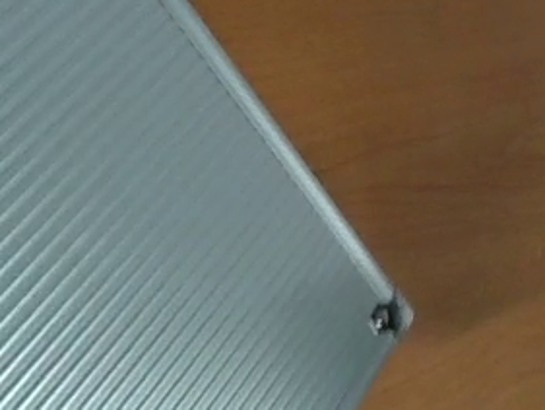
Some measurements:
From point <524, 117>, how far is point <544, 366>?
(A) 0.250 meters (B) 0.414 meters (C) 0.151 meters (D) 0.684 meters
(C) 0.151 meters
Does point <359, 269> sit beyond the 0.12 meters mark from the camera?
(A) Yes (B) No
(A) Yes
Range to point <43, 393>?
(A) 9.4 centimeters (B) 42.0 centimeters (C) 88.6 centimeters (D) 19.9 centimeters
(D) 19.9 centimeters
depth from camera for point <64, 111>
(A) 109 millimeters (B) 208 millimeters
(B) 208 millimeters
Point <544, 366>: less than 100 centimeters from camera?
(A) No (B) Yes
(B) Yes
